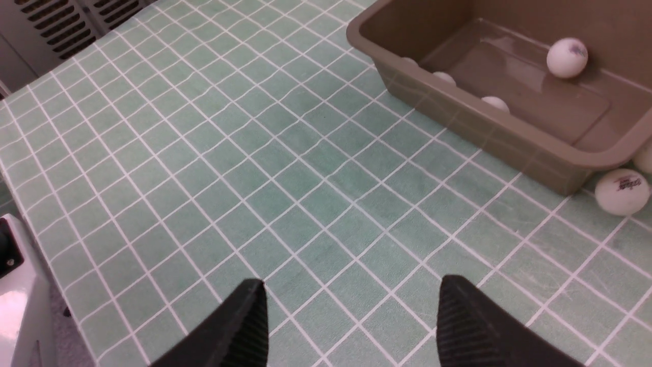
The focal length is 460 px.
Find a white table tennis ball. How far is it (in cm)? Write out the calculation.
Location: (567, 59)
Endpoints: (567, 37), (567, 78)
Apparent size = 78 - 37 = 41 px
Physical size ≈ 4.2 cm
Depth = focal length × physical size / apparent size = 460 × 4.2 / 41 = 47.1 cm
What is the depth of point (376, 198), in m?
0.474
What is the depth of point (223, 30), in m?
0.712
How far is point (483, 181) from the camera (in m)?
0.460
